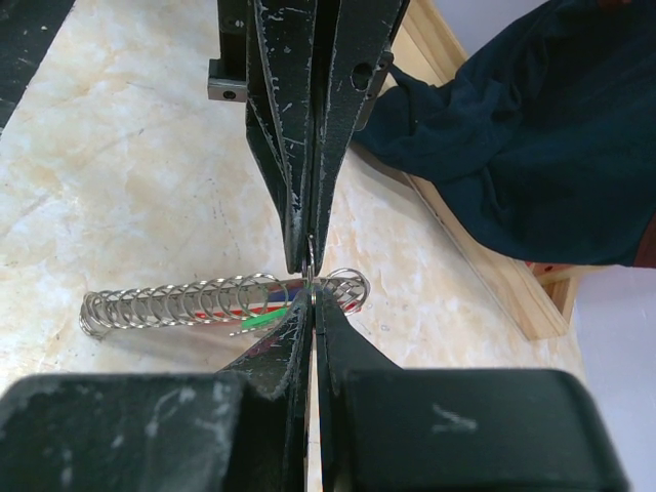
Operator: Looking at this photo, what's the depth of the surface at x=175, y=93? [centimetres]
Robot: Estimated at 32.2 centimetres.
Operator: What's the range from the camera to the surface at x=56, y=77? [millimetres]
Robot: About 270 millimetres from the camera.
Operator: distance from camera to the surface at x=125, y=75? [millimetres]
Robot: I'd estimate 301 millimetres.
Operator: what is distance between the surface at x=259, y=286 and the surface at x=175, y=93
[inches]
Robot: About 8.8 inches, straight-line.
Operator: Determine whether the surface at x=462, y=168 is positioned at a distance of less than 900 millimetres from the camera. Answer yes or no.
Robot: Yes.
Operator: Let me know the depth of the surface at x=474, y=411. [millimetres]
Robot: I'd estimate 33 millimetres.
